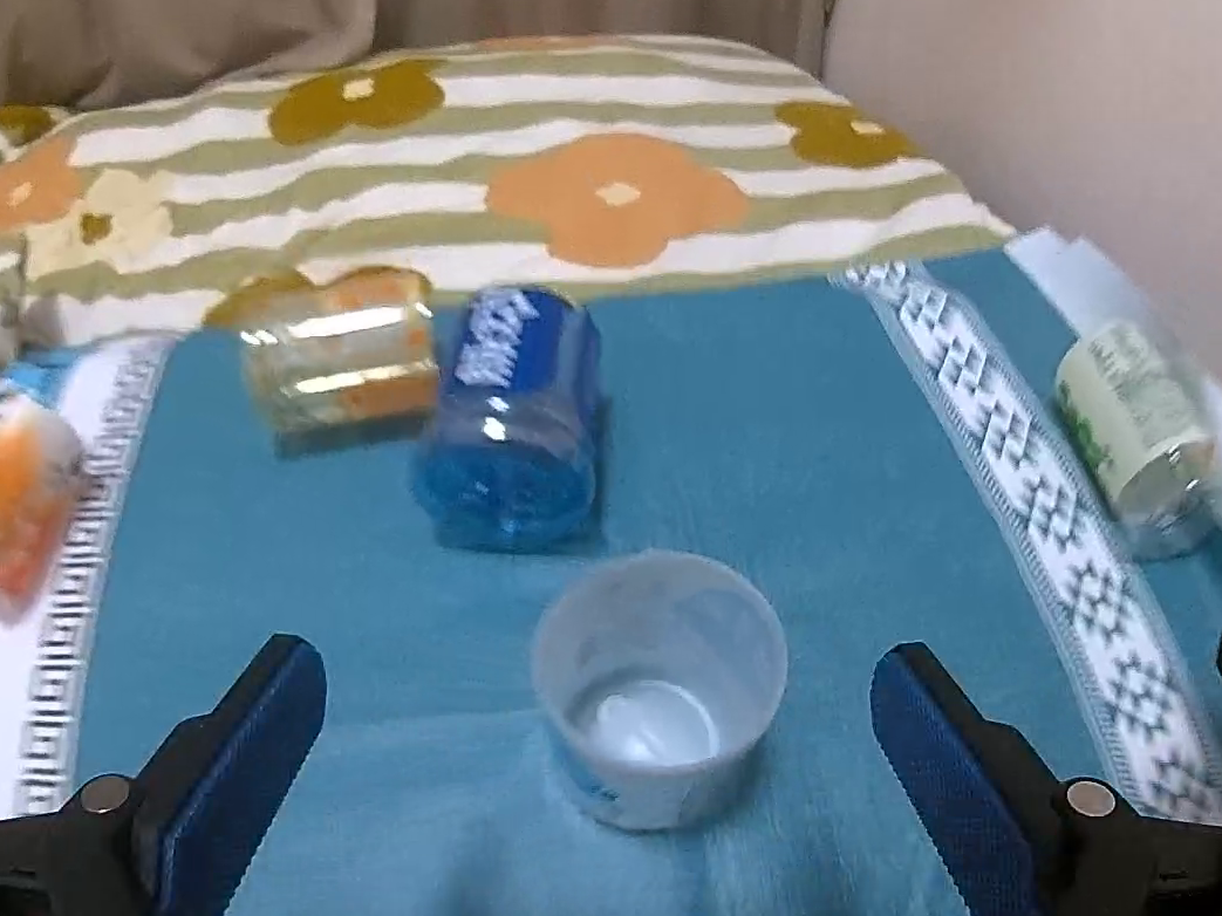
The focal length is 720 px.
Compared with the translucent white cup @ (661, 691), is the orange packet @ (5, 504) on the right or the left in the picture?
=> left
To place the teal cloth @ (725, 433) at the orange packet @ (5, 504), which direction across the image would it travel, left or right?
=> left
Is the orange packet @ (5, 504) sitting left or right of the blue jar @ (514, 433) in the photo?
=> left
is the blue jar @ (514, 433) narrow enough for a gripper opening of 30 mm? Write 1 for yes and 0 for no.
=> 0
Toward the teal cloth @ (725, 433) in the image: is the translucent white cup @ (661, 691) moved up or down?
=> up
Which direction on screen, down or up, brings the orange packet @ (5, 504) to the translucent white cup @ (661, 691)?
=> down
